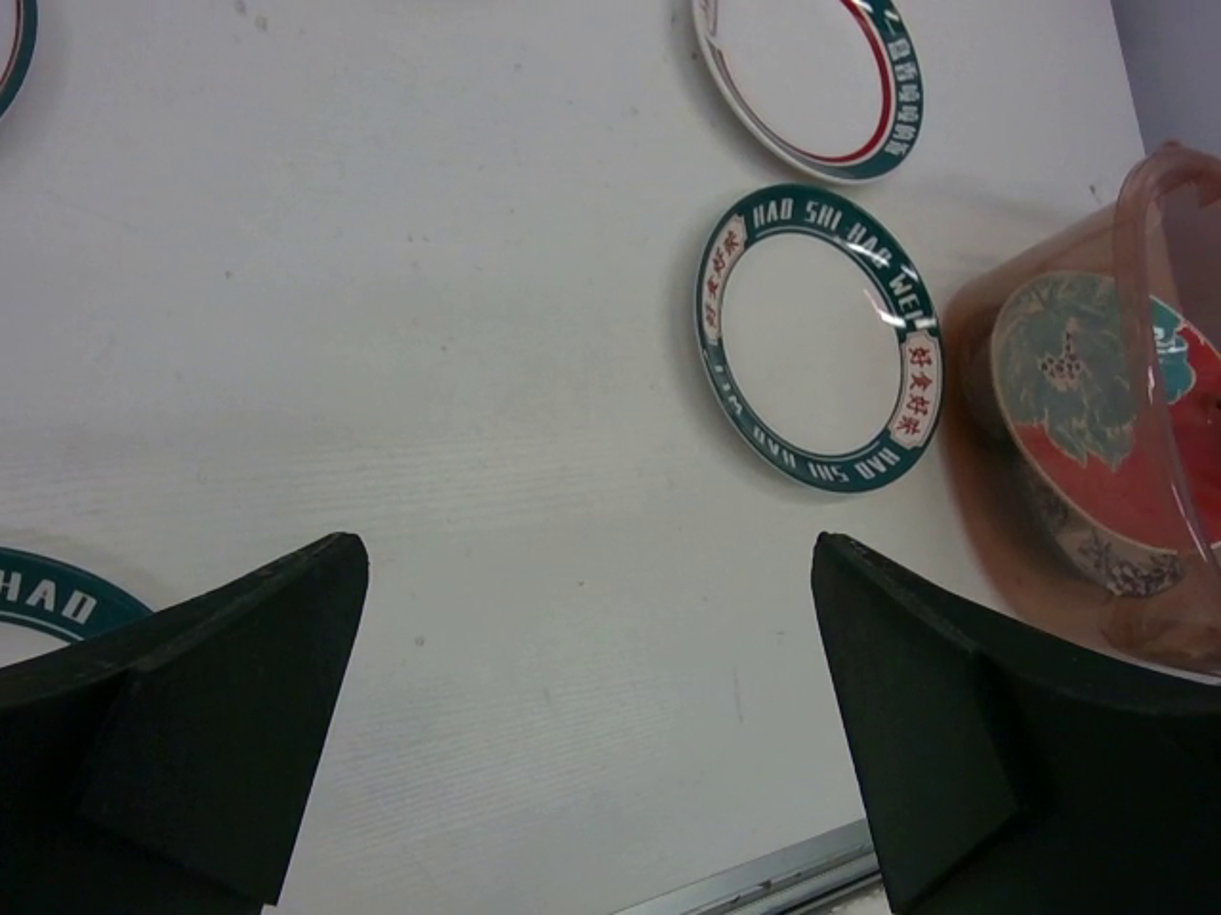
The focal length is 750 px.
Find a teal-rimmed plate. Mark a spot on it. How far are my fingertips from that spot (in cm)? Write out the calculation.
Where the fingertips would meet: pixel (585, 550), depth ≈ 14.9 cm
Teal-rimmed plate: pixel (819, 336), depth ≈ 47.6 cm
Forward = object depth - fingertip depth = 47.6 - 14.9 = 32.7 cm
Right of the fingertips ≈ 13.6 cm
Down from the fingertips ≈ -10.1 cm
Total distance = sqrt(forward^2 + right^2 + down^2) = sqrt(32.7^2 + 13.6^2 + (-10.1)^2) = 36.8 cm
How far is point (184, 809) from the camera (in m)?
0.09
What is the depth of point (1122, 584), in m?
0.49
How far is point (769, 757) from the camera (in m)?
0.41
